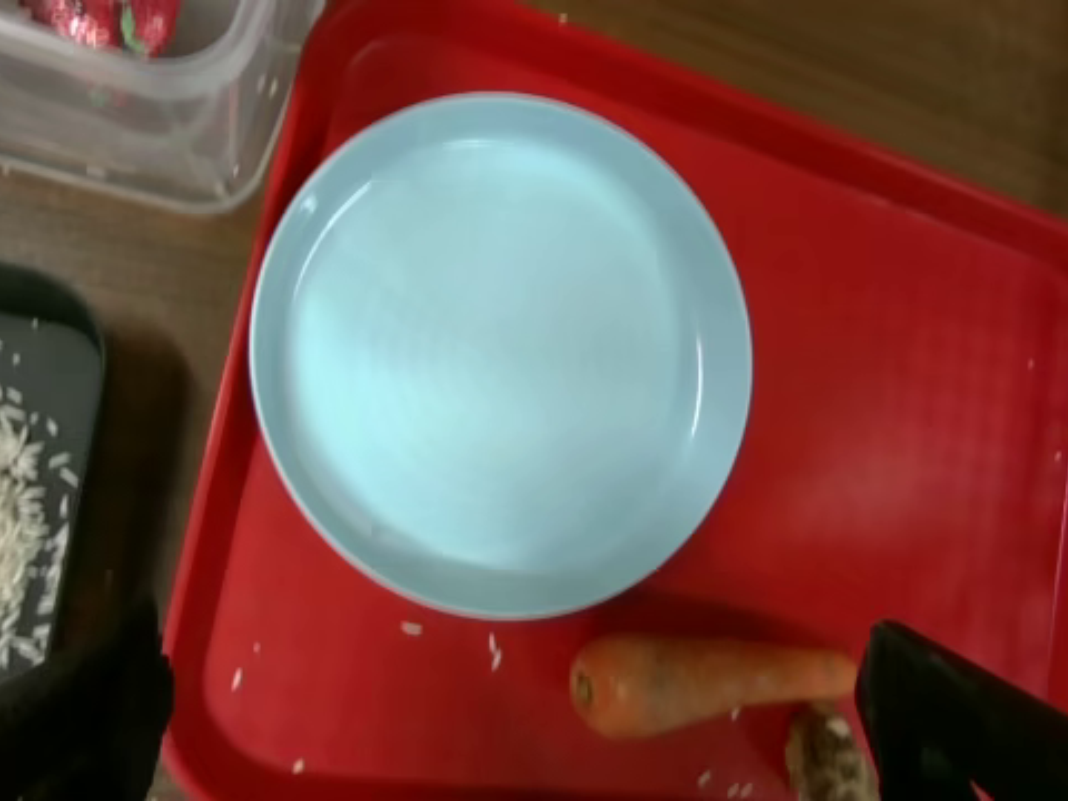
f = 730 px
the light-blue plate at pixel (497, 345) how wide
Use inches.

7.3

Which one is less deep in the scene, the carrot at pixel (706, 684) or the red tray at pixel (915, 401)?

carrot

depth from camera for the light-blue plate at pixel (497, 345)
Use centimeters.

27.3

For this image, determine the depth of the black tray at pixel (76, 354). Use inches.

9.1

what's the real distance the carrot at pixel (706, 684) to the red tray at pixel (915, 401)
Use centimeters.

17.1

